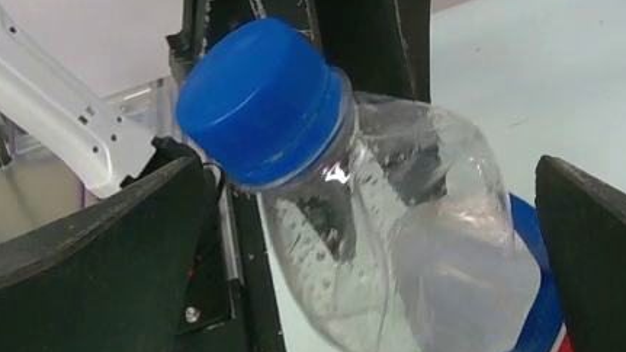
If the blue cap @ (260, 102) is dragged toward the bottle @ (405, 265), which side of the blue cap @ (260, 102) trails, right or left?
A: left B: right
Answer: A
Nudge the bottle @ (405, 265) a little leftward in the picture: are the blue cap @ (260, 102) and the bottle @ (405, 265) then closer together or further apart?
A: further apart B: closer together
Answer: B
